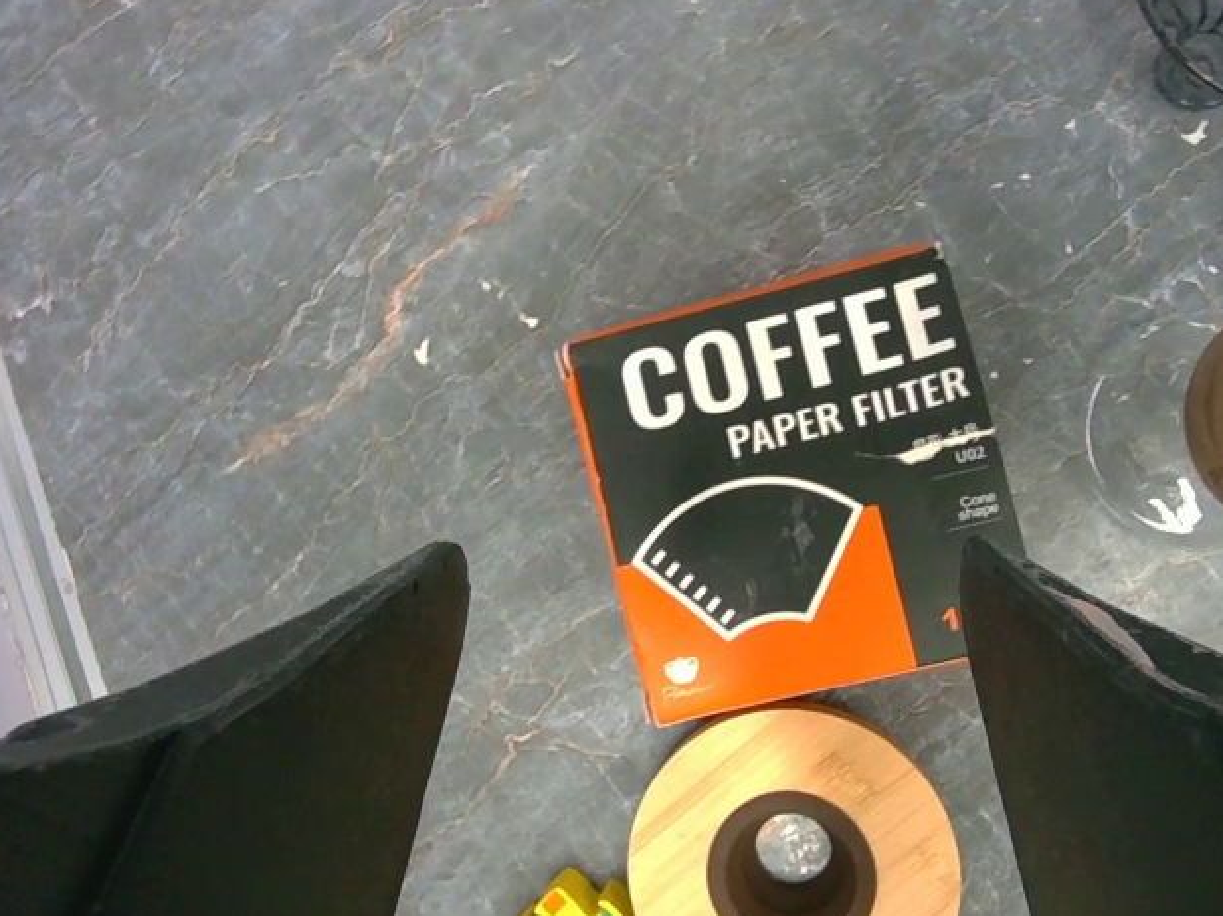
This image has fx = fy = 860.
From where this photo was taken, how far away is the box? 11.1 inches
how wide the box is? 5.1 inches
